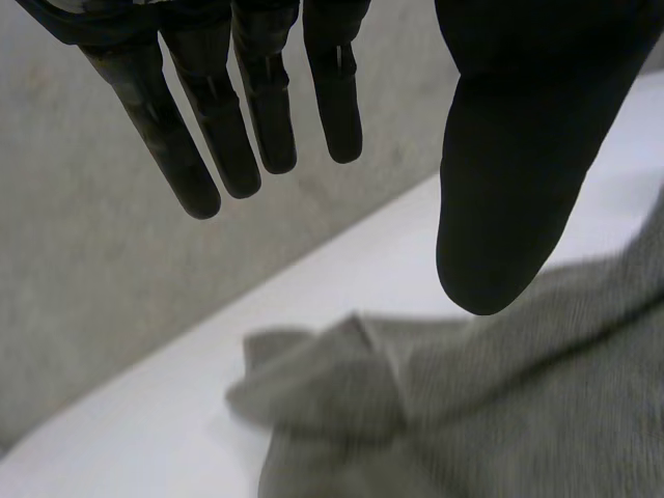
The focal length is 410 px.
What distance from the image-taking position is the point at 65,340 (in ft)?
1.95

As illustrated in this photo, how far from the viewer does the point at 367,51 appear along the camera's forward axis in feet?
2.36

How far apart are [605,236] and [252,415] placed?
39.0 centimetres

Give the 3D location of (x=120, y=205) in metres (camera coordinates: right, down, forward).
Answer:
(-0.314, -0.069, 0.600)

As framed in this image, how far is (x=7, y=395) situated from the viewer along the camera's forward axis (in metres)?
0.58

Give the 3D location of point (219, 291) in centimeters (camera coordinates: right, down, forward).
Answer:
(-18.8, 6.4, 67.4)

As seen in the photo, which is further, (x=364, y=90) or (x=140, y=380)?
(x=364, y=90)

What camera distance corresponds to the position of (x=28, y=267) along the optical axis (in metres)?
0.56

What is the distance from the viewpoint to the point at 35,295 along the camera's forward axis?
0.57 m

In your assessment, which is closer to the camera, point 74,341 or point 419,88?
point 74,341

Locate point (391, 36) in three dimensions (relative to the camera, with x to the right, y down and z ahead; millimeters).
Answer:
(106, -391, 733)

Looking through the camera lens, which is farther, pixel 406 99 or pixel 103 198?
pixel 406 99

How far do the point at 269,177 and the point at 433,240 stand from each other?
11.96 inches

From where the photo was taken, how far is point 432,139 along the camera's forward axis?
2.610 ft

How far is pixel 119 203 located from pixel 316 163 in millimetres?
319

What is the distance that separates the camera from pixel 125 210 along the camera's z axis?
0.60m

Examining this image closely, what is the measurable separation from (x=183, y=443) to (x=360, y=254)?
1.110 feet

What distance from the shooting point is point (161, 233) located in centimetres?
62.7

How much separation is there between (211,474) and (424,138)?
0.67 meters

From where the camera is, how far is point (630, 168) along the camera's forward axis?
0.53 metres
